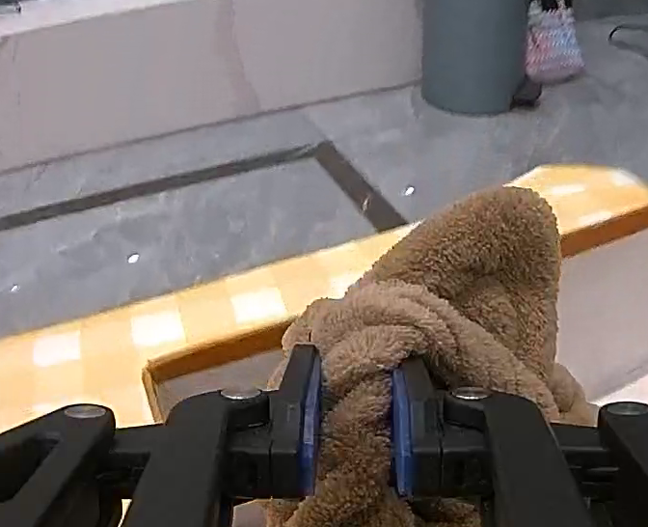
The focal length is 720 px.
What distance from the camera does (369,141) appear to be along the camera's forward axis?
1477 millimetres

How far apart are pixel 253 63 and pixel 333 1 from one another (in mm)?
225

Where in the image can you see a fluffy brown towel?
(457, 281)

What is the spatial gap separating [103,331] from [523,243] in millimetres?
294

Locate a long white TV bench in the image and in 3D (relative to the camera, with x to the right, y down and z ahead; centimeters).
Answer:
[23,88], at (-63.1, -35.1, 137.8)

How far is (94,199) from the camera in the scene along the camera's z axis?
1.349 m

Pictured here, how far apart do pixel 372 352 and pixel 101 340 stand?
0.983 feet

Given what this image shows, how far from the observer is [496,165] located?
136.5cm

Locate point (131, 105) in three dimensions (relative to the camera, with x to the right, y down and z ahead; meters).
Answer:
(-0.418, -0.333, 1.490)

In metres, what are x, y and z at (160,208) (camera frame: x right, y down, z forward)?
(-0.302, -0.097, 1.303)

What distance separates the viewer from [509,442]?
0.293ft

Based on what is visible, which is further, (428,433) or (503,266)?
(503,266)

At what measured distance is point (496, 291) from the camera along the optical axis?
0.551 feet

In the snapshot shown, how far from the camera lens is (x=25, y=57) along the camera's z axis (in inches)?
52.98

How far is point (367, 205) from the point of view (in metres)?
1.279

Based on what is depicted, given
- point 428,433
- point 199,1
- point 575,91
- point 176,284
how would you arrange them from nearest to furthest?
point 428,433 → point 176,284 → point 199,1 → point 575,91

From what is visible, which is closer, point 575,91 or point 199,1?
point 199,1

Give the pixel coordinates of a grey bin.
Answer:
[476, 20]

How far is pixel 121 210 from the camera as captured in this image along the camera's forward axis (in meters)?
1.310

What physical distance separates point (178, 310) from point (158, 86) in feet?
3.877
